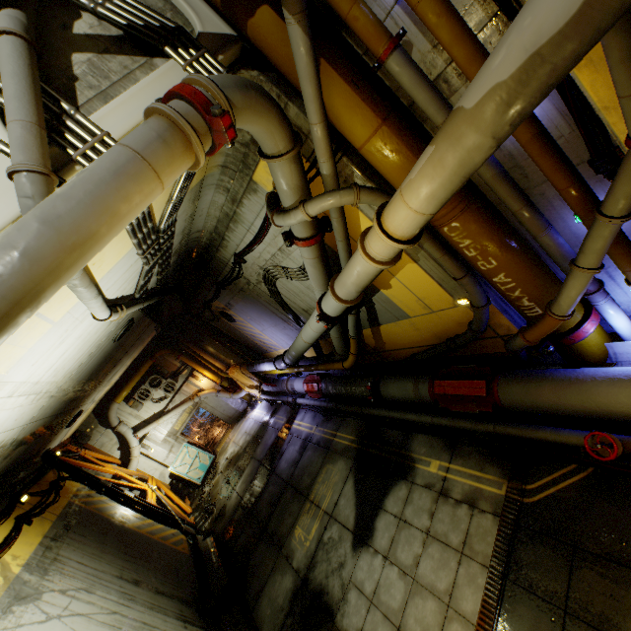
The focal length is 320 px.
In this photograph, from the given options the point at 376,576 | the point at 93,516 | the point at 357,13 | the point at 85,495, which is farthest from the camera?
the point at 85,495

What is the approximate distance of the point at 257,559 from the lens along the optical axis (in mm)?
9531

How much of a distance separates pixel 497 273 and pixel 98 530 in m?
12.4

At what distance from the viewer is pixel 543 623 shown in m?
4.00

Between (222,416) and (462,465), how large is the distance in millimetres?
17053

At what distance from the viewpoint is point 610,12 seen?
5.61 feet

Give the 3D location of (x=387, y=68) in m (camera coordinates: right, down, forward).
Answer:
(0.81, -2.75, 3.51)

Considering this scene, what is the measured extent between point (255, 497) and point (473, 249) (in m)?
11.8

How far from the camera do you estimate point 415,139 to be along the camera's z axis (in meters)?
3.90

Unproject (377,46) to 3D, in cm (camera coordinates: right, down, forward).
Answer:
(66, -289, 339)

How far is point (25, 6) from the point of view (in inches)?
107

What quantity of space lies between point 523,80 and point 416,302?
4.81m

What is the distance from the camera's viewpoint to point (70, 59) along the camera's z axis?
10.3 ft

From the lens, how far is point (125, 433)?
56.2 ft

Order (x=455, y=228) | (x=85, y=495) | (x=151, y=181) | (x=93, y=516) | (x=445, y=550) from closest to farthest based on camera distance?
(x=151, y=181) → (x=455, y=228) → (x=445, y=550) → (x=93, y=516) → (x=85, y=495)

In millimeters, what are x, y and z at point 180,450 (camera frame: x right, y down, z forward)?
(-7771, 7771, 18219)

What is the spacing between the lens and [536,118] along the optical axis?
3320mm

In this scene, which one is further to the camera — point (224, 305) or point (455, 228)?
point (224, 305)

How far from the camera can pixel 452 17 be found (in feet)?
9.71

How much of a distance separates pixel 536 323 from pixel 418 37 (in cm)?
401

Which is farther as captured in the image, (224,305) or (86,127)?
(224,305)

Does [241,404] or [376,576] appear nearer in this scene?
[376,576]

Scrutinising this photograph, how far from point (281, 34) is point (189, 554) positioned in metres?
14.5
